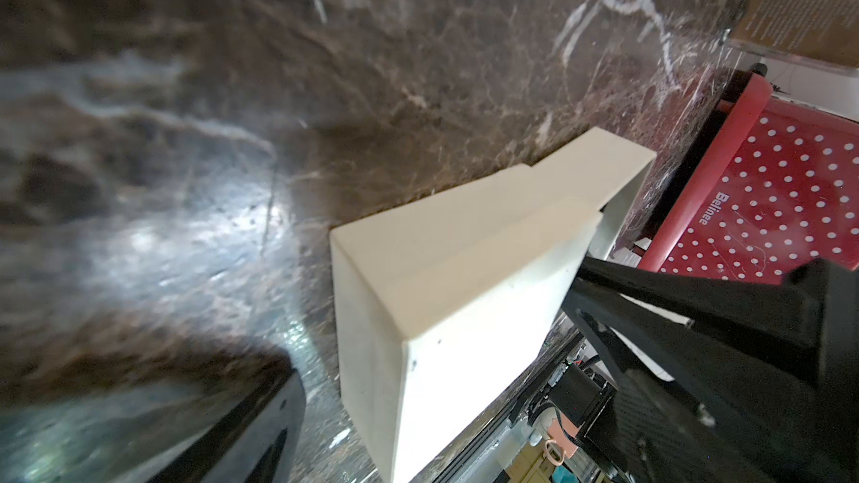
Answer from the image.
Q1. How far would the fingers have to move in a straight line to touch the dark-capped jar seen at (824, 27)?
A1. 0.313 m.

